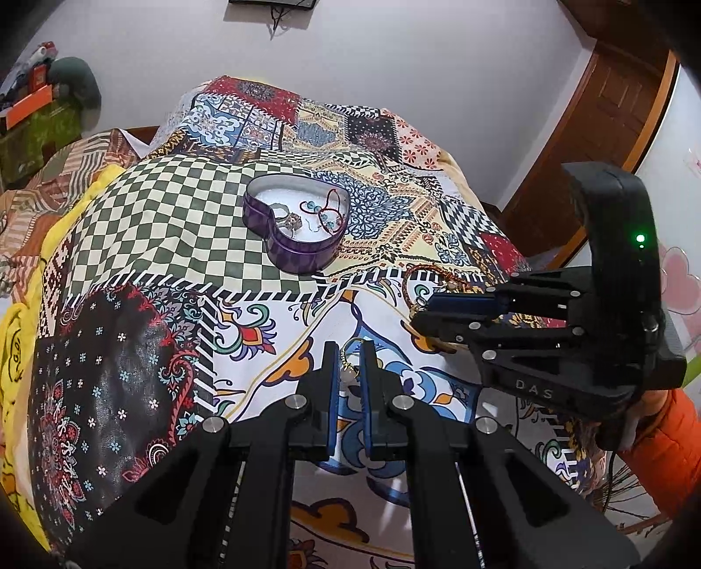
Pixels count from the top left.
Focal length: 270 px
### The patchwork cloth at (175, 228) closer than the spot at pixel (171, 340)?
No.

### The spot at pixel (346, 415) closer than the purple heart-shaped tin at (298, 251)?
Yes.

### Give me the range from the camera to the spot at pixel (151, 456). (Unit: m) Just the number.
0.085

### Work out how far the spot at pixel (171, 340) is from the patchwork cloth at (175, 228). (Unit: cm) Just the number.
10.6

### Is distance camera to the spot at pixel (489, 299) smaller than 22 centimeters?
Yes.

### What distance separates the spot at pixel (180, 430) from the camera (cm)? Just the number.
10.2

